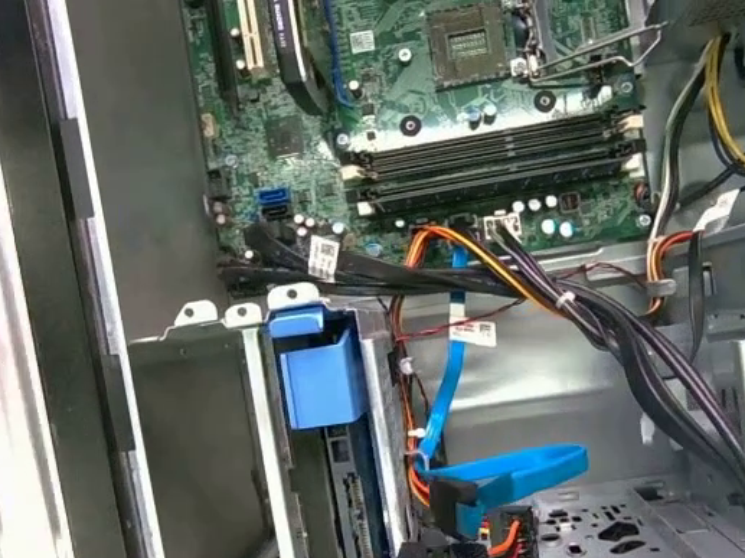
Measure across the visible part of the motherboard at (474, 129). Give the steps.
Real size ≈ 24.4 cm
Endpoints: (201, 129), (641, 129)
Size in the image = 641 - 201 = 440 px
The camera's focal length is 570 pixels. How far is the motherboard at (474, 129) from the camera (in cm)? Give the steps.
Distance from the camera = focal length × real size / size in the image = 570 × 24.4 / 440 = 31.6 cm
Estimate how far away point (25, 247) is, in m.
0.178
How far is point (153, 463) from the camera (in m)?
0.225
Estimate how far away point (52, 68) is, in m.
0.179
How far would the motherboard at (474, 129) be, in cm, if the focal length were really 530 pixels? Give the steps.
Distance from the camera = focal length × real size / size in the image = 530 × 24.4 / 440 = 29.4 cm
